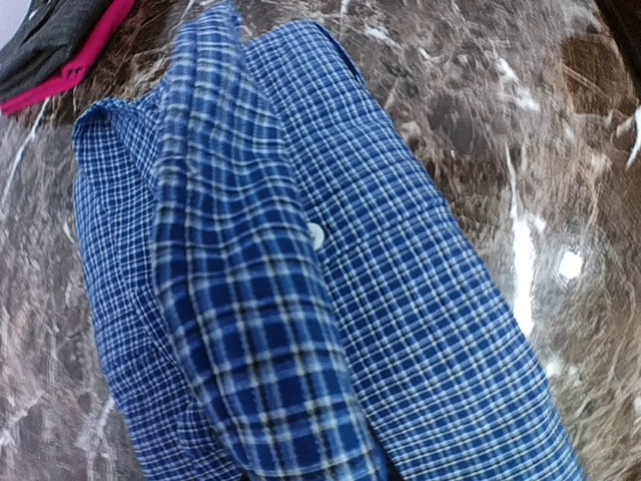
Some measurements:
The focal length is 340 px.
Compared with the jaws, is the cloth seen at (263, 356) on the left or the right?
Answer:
left
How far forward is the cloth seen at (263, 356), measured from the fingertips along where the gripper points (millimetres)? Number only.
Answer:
7
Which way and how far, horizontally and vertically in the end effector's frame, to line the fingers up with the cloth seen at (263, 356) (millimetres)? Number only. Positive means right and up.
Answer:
(-16, 22)
